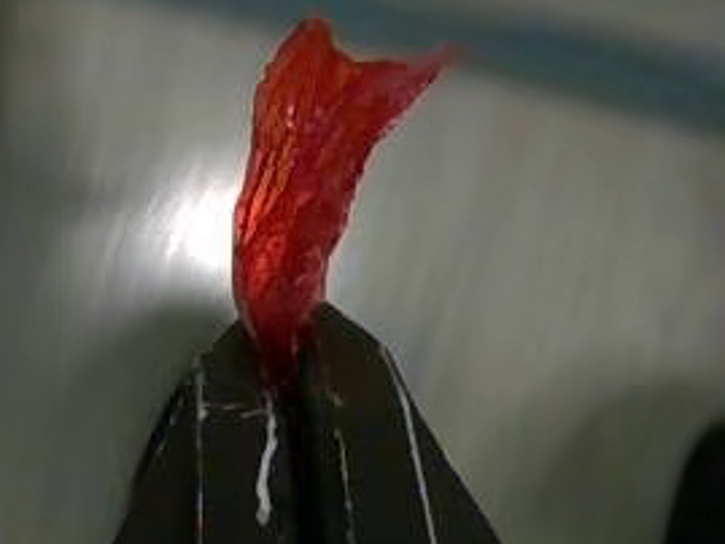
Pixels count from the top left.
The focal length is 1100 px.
Input: Give me the depth of the small red scrap located at 311,157. Measure in cm. Leave out the unit.
Output: 9.5
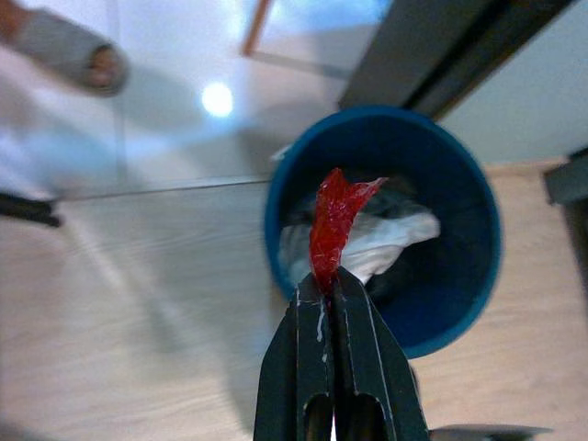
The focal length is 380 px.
Input: Give me the depth of point 242,404. Measure in cm. Leave out the unit.
Output: 59.5
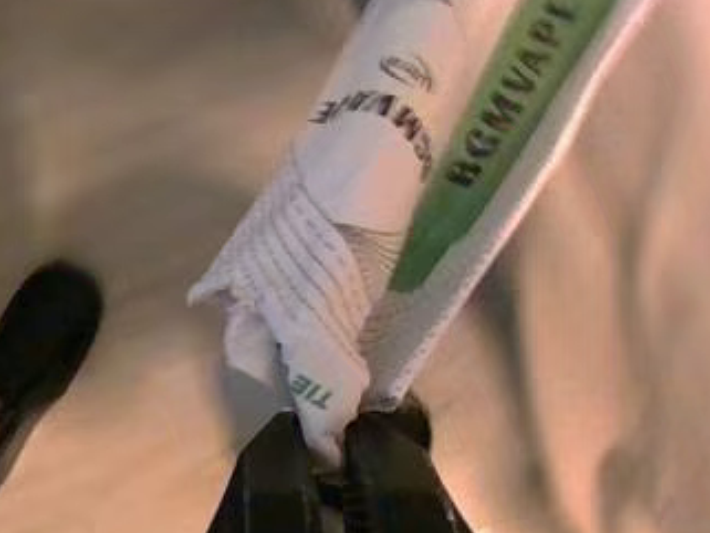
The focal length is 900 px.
Input: Give me the depth of point 319,178. Measure in cm. Leave out the unit.
Output: 9.6
